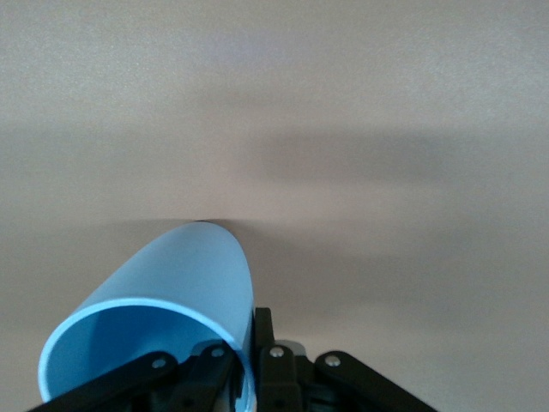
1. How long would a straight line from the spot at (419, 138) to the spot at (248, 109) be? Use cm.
Straight line: 10.7 cm.
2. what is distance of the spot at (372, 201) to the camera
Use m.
0.215 m.
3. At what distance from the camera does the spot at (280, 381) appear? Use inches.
I'd say 3.8 in.
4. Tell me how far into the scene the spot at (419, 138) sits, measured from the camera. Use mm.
Somewhere near 205 mm.
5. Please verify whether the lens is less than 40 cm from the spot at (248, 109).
Yes
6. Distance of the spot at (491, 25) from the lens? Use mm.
That's 188 mm.
